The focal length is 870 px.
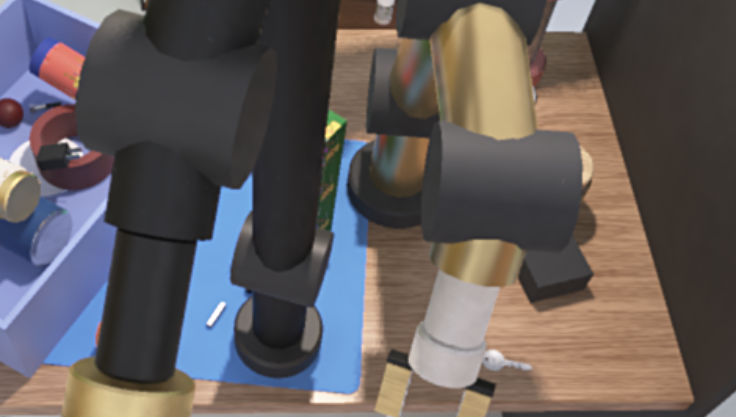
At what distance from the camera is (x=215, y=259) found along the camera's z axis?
3.428ft

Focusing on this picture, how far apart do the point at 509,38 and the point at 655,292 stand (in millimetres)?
533

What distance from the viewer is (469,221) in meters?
0.66

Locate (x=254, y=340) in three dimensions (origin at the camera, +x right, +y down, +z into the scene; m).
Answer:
(-0.126, 0.147, 0.951)

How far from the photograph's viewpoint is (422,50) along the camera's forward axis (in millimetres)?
787

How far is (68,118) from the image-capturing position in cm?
108.9

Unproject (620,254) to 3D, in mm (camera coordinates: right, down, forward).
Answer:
(315, 59, 1120)

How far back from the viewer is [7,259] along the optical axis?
3.305 ft

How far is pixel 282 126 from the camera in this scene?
0.63 m

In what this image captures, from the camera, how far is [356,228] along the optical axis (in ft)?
3.59

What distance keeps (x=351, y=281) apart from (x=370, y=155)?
0.17 m

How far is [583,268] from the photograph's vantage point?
105.5cm

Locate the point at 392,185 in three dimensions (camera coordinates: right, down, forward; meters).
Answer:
(0.029, -0.027, 1.070)

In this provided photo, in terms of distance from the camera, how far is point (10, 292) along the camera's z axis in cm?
98.3
